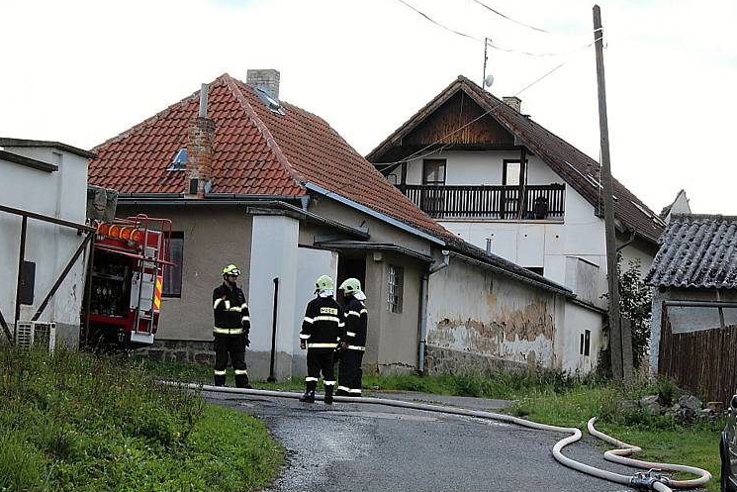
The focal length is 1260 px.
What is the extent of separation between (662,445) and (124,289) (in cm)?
933

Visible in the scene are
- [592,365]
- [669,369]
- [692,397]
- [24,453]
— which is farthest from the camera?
[592,365]

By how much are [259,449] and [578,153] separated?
37.7 metres

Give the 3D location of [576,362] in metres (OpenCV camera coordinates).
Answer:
(6.05, 3.40, 36.69)

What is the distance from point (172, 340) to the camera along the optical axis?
23699 mm

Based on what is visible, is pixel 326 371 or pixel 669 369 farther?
pixel 669 369

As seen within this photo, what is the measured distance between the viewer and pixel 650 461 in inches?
535

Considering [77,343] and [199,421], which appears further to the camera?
[77,343]

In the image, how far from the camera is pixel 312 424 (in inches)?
575

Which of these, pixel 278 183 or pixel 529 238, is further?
pixel 529 238

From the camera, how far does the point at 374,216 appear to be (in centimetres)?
2614

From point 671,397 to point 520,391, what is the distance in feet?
29.8

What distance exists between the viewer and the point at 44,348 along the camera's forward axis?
43.2 ft

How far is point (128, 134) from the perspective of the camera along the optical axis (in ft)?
91.0

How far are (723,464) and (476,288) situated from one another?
63.8 feet

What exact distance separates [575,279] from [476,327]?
24.3 ft

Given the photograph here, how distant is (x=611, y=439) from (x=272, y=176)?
1109 centimetres

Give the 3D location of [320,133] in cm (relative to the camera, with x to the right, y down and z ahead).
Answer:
(-117, -273, 3050)

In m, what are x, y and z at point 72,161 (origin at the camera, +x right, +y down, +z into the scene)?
(-4.16, -1.18, 17.75)

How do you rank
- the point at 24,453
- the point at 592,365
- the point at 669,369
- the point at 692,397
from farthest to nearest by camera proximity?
the point at 592,365 > the point at 669,369 > the point at 692,397 > the point at 24,453

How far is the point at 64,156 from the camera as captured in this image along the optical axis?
17.6 meters

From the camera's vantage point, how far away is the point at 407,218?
2897 centimetres

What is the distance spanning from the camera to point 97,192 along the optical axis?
19.6 m
